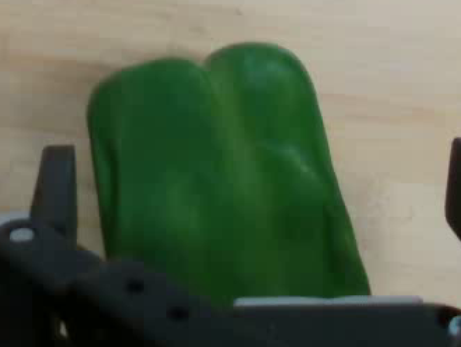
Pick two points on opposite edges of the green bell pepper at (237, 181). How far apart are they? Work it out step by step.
Real size ≈ 5.9 cm
Endpoints: (99, 208), (331, 163)
Apparent size = √((331 − 99)² + (208 − 163)²) = 236 px
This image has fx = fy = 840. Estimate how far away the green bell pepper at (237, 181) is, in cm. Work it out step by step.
Depth = focal length × real size ÷ apparent size = 840 × 5.9 ÷ 236 = 21.0 cm
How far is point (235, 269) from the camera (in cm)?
19.7
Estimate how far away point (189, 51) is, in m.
0.270
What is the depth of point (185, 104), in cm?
21.3
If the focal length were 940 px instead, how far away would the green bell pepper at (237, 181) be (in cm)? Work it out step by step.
Depth = focal length × real size ÷ apparent size = 940 × 5.9 ÷ 236 = 23.5 cm
